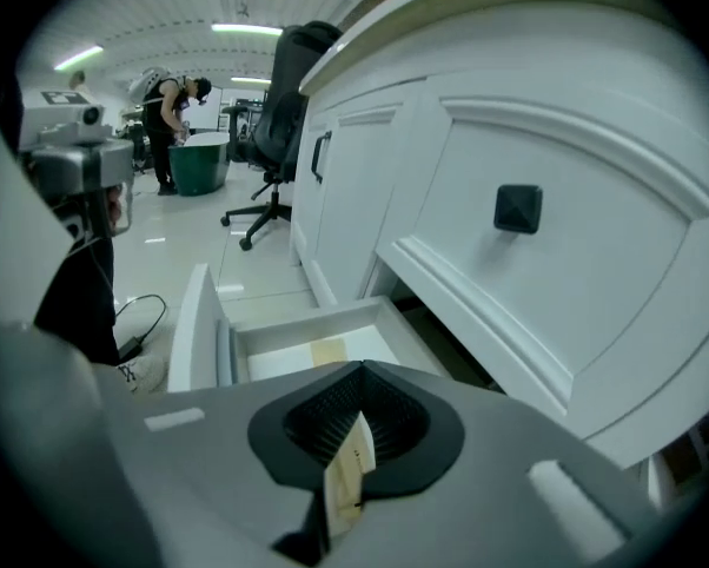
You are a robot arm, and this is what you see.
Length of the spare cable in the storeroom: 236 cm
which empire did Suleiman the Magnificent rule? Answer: The Ottoman Empire
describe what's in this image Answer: A wide-angle gripper view shows a pale flat item held in black jaws above an open white drawer, with a desk chair and a person bending over a green tub in the background.
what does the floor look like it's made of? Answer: It looks like glossy white tile.
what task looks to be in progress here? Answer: Putting something in or taking it from a drawer
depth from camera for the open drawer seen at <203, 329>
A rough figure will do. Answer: 12 centimetres.
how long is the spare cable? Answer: 236 cm
